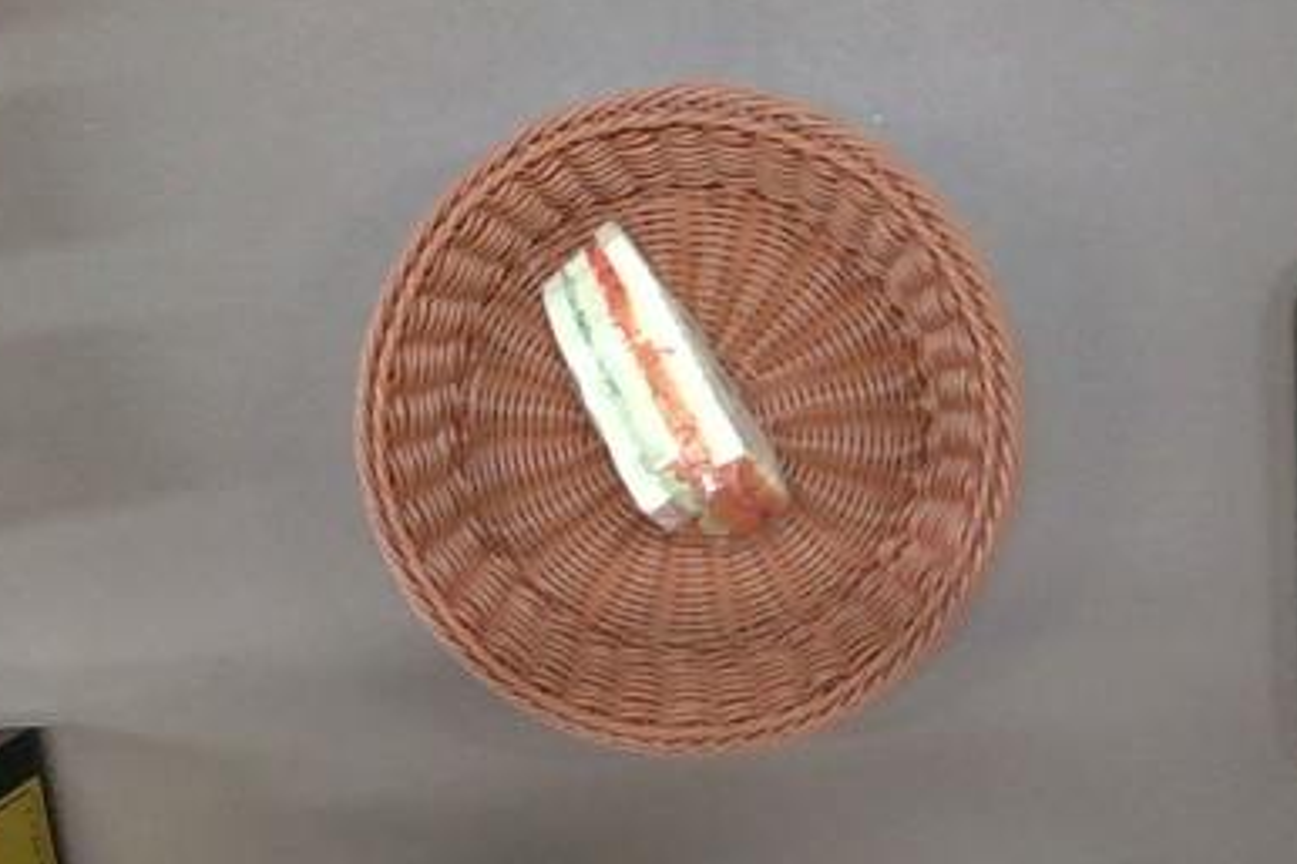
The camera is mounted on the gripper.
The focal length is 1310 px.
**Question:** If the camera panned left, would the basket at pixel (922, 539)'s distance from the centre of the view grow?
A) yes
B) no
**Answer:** A

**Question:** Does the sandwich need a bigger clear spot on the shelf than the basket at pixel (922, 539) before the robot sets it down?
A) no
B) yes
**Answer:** A

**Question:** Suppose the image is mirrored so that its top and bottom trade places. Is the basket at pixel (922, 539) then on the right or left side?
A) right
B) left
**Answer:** A

